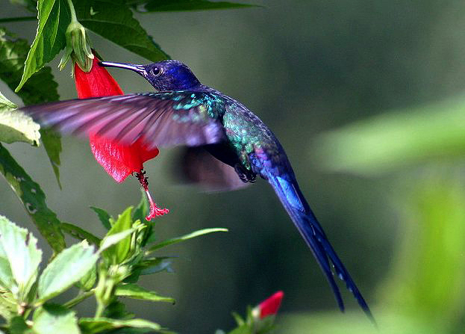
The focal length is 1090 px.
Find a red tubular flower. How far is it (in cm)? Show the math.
Pixel: (109, 148)
Opposite edges: (76, 64), (151, 218)
Apparent size = √((151 − 76)² + (218 − 64)²) = 171 px
Actual size ≈ 7.2 cm
Distance from the camera = focal length × actual size / apparent size = 1090 × 7.2 / 171 = 45.9 cm
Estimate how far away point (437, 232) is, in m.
0.213
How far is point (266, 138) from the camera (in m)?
0.502
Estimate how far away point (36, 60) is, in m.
0.397
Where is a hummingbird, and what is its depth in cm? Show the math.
Pixel: (203, 140)
Opposite edges: (24, 107), (373, 320)
Apparent size = √((373 − 24)² + (320 − 107)²) = 409 px
Actual size ≈ 17.8 cm
Distance from the camera = focal length × actual size / apparent size = 1090 × 17.8 / 409 = 47.4 cm
